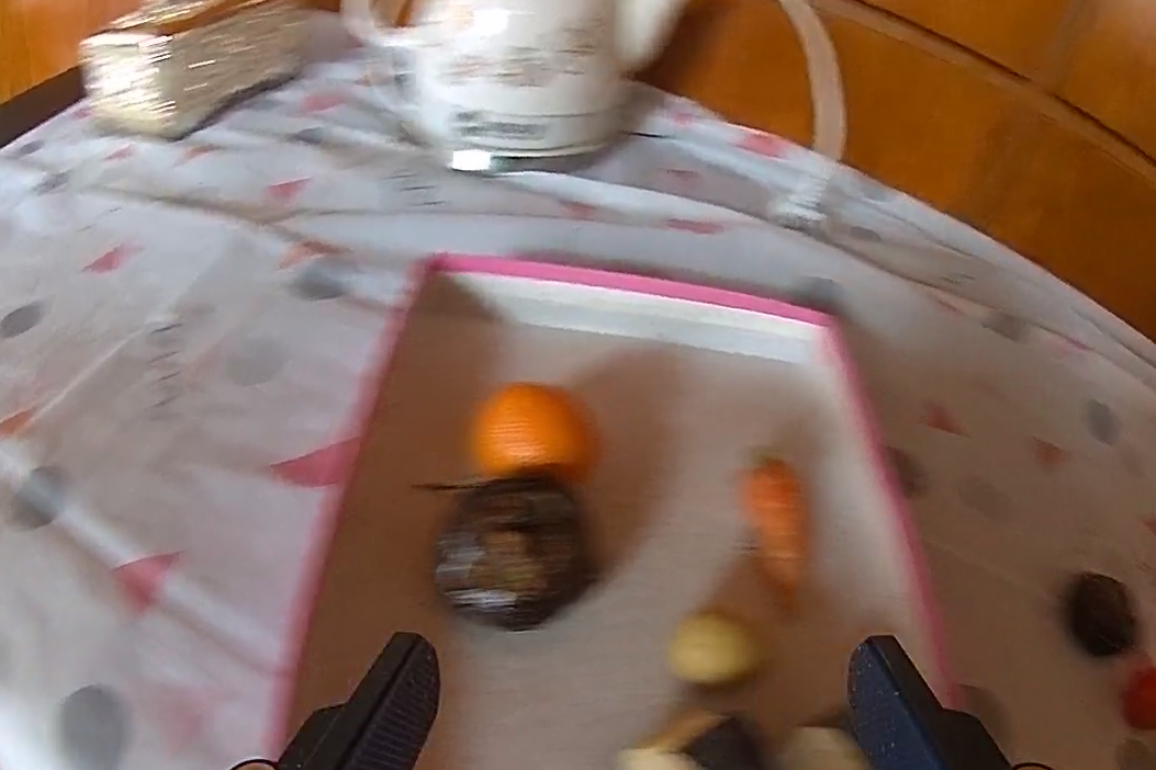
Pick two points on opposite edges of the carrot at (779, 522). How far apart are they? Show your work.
Actual size ~ 5.0 cm
Endpoints: (762, 456), (798, 591)
Size in pixels = sqrt((798 - 762)**2 + (591 - 456)**2) = 140 px
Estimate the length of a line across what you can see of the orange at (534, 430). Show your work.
Actual size ~ 4.0 cm
Endpoints: (472, 428), (594, 433)
Size in pixels = sqrt((594 - 472)**2 + (433 - 428)**2) = 122 px
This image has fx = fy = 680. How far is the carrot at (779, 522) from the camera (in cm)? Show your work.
Depth = focal length * actual size / size in pixels = 680 * 5.0 / 140 = 24.3 cm
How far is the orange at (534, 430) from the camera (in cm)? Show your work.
Depth = focal length * actual size / size in pixels = 680 * 4.0 / 122 = 22.3 cm
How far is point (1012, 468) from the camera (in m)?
0.318
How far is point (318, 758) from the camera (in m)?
0.074
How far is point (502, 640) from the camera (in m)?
0.192
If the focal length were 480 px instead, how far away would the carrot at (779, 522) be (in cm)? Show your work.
Depth = focal length * actual size / size in pixels = 480 * 5.0 / 140 = 17.1 cm
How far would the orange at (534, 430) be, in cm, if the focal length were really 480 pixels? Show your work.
Depth = focal length * actual size / size in pixels = 480 * 4.0 / 122 = 15.7 cm
